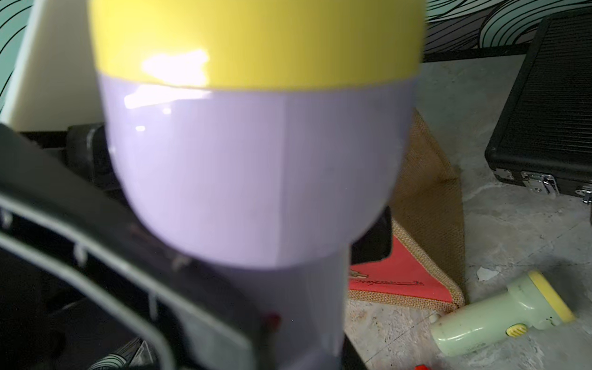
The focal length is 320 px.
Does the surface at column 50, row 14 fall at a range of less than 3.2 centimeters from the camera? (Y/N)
N
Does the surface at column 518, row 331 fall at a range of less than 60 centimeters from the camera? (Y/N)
Y
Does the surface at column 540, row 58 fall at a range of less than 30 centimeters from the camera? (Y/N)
N
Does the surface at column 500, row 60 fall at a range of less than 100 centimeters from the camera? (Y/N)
Y
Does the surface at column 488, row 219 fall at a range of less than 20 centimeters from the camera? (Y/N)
N
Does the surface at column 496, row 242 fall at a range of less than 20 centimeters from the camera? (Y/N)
N
